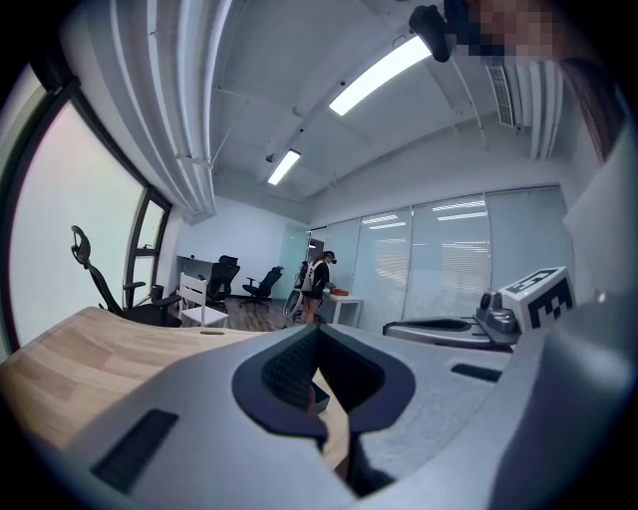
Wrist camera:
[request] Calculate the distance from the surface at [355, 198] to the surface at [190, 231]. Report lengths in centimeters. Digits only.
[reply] 407.6
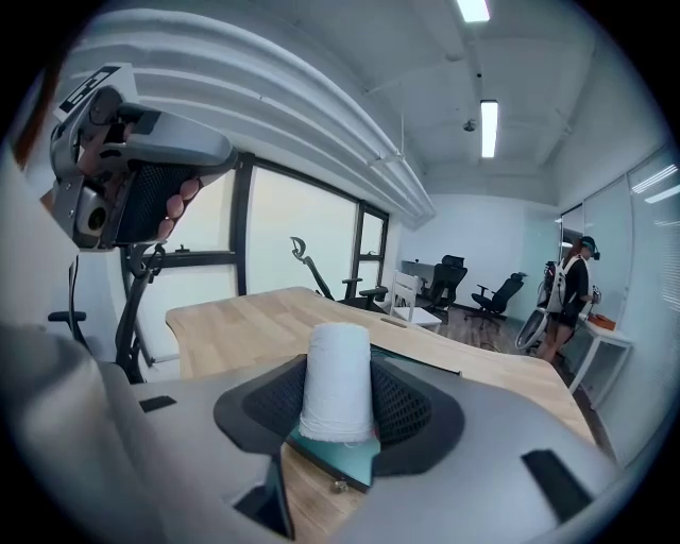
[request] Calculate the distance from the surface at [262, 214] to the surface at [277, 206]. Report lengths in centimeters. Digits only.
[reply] 17.8
